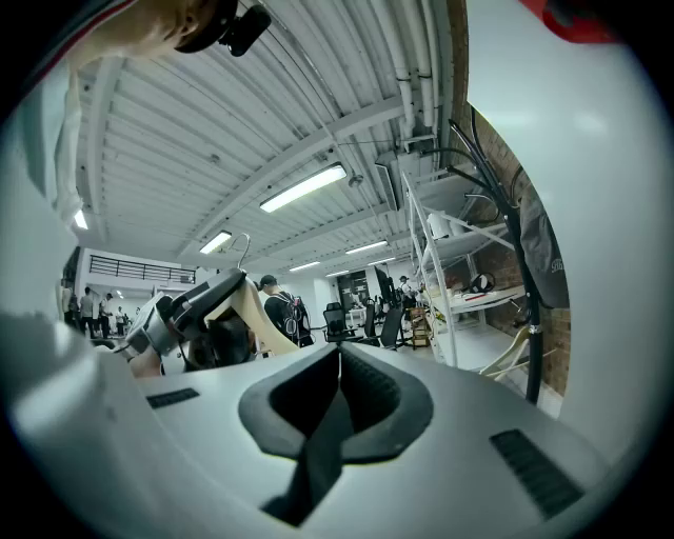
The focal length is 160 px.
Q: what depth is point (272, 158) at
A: Looks like 1.60 meters.
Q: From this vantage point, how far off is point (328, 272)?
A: Approximately 4.48 meters.
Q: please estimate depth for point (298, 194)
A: Point (298, 194) sits about 1.82 meters away.
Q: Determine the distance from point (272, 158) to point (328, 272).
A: approx 3.25 meters
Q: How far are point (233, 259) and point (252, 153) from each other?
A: It comes to 3.56 meters.
